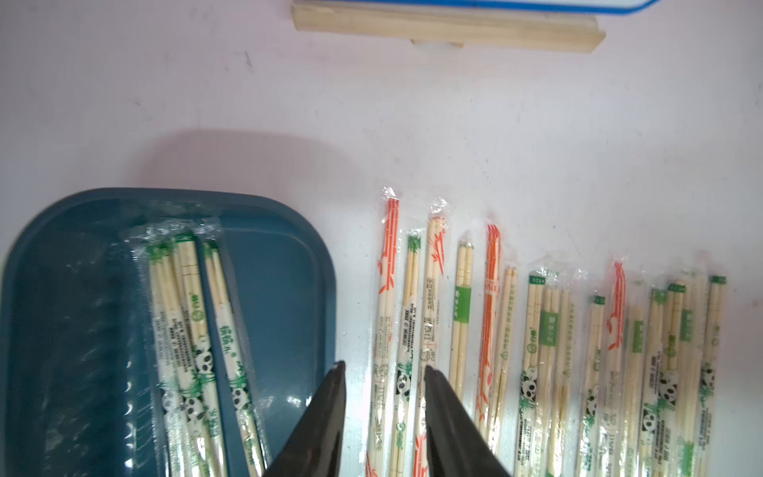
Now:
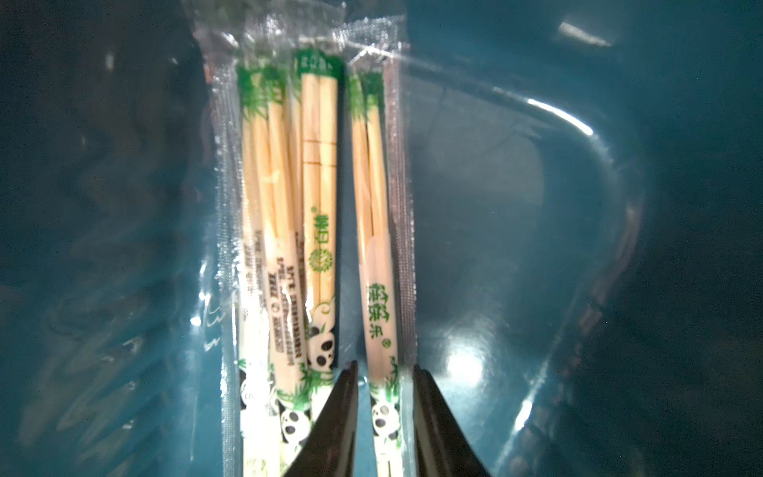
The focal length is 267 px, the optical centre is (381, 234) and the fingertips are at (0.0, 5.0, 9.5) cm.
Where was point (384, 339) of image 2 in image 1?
[232, 353]
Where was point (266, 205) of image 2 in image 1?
[165, 297]
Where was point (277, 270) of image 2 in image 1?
[173, 325]
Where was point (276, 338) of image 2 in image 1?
[176, 360]
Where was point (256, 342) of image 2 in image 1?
[167, 369]
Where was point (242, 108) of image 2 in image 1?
[150, 261]
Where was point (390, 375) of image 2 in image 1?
[237, 371]
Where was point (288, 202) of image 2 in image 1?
[176, 293]
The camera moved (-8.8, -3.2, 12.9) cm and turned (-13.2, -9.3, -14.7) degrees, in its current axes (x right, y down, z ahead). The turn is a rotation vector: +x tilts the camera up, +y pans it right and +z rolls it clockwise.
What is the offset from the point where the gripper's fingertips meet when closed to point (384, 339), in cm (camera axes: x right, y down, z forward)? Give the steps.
Match in image 1: (232, 353)
Lens distortion: small
With the camera's turn undone = (232, 353) rotated by (13.2, 9.3, 14.7) degrees = (276, 249)
Parallax in x = 276 - 384 = -108 px
Pixels from centre = 276 - 381 = -105 px
Depth = (focal length · move right - pixels from centre · move ahead) / parallax = (267 · (-8.8) - (-105) · 12.9) / (-108) = (-2349.6 - (-1354.5)) / (-108) = -995.1 / (-108) = 9.2 cm
Right of the camera ≈ 0.1 cm
Down from the camera ≈ 3.4 cm
From the fingertips = (right, down, depth) - fingertips = (0.1, 3.4, 9.2) - (0.0, 5.0, 9.5) = (0.1, -1.6, -0.3) cm
Would the fingertips close on that exact spot? maybe
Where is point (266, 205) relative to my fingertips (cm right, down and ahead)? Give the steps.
Match in image 1: (165, 297)
Lens distortion: small, but non-square pixels can throw off triangulation
Depth ≈ 8.0 cm
Right of the camera = (x - centre x) · depth / focal length = (266 - 381) · 8.0 / 267 = -3.4 cm
Down from the camera = (y - centre y) · depth / focal length = (205 - 234) · 8.0 / 267 = -0.9 cm
From the fingertips = (right, down, depth) - fingertips = (-3.4, -0.9, 8.0) - (0.0, 5.0, 9.5) = (-3.4, -5.9, -1.5) cm
Would the fingertips close on that exact spot? no
